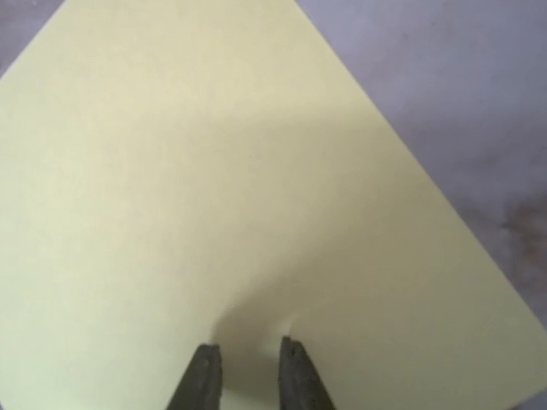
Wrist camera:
[INFO] camera depth of the spot at pixel 62,146: 9.8 centimeters
[INFO] the spot at pixel 318,291 range from camera: 9.6 centimeters
[INFO] distance camera to the spot at pixel 386,185: 8.9 centimeters
